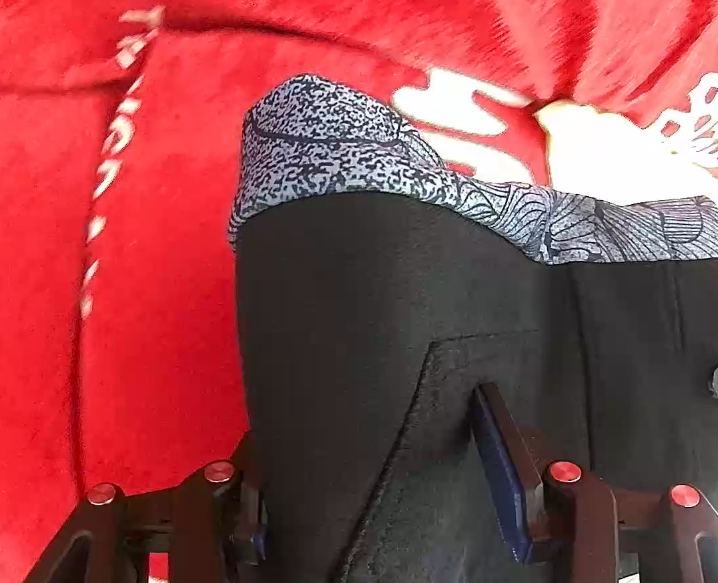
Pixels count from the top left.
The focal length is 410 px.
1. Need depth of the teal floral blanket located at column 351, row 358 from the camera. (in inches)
not found
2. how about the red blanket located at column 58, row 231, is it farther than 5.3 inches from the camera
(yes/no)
yes
